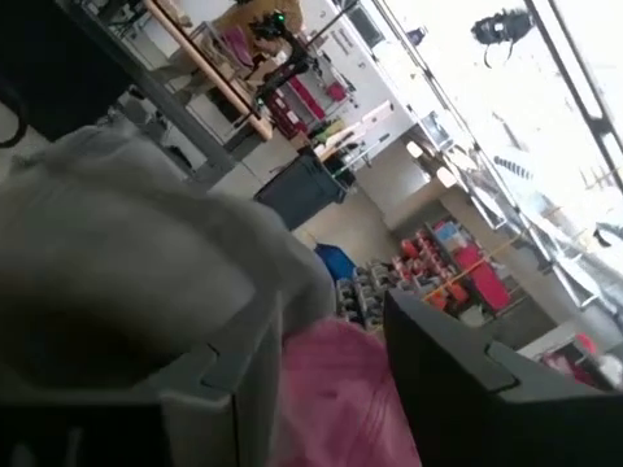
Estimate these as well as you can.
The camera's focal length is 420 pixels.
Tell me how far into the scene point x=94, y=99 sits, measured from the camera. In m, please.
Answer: 2.08
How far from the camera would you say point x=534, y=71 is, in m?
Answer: 3.76
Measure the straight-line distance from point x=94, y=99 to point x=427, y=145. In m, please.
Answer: 3.40
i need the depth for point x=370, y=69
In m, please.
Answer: 4.26
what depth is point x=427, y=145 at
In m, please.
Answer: 4.54
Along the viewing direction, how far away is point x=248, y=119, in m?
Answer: 2.62
